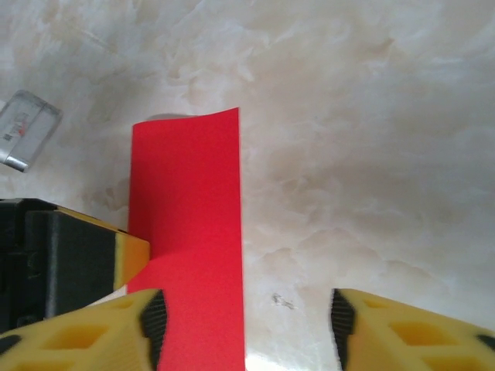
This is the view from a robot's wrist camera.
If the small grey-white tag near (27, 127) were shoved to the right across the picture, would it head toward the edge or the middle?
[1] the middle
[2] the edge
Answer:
[1] the middle
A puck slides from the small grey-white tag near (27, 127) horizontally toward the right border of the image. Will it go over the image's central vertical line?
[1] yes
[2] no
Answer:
[1] yes
